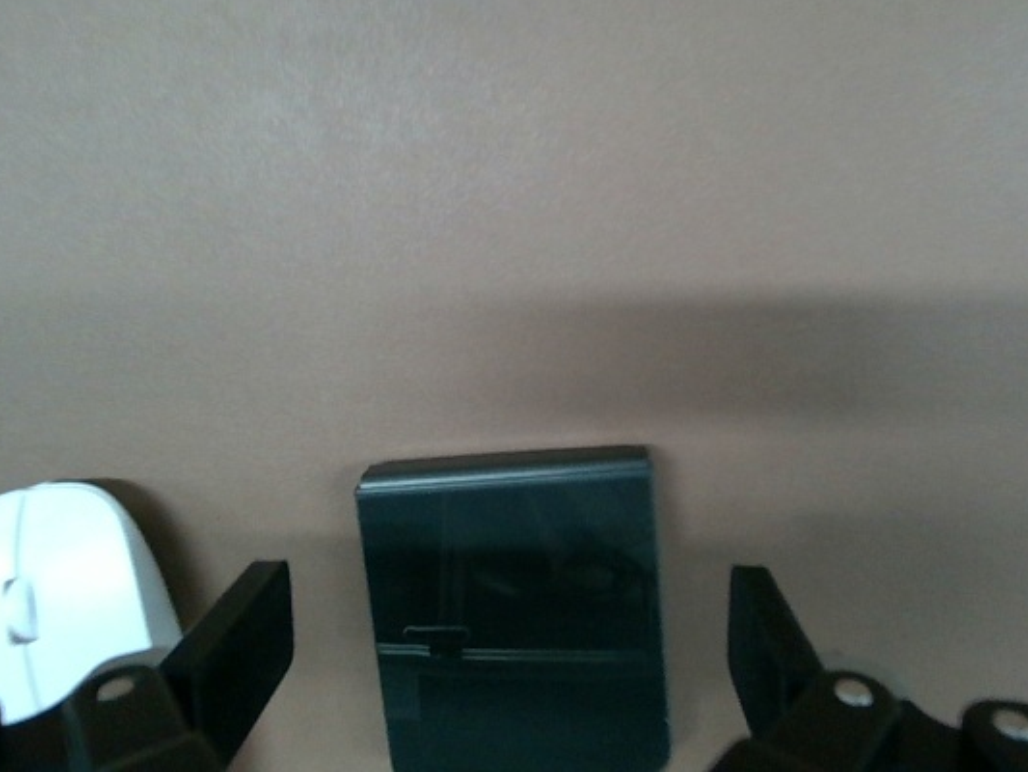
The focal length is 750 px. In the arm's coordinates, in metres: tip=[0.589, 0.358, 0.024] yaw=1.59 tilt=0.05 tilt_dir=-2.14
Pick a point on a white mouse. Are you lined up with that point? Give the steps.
White mouse: pixel (53, 579)
Going straight down, the gripper lands at: (523, 555)
Offset right in the picture ≈ -0.114 m
Offset up in the picture ≈ -0.006 m
Picture right, in the arm's axes = (cos(yaw), sin(yaw)) = (cos(1.59), sin(1.59)) = (-0.019, 1.000)
Picture up, in the arm's axes = (-sin(yaw), cos(yaw)) = (-1.000, -0.019)
Move = offset right * picture right + offset up * picture up = -0.114 * (-0.019, 1.000) + (-0.006) * (-1.000, -0.019) = (0.008, -0.114) m
New position = tip + move = (0.589, 0.358) + (0.008, -0.114) = (0.597, 0.244) m
Distance to move = sqrt(0.008^2 + (-0.114)^2) = 0.114 m
Lined up (within 0.02 m)? 0.114 >= 0.02, so no
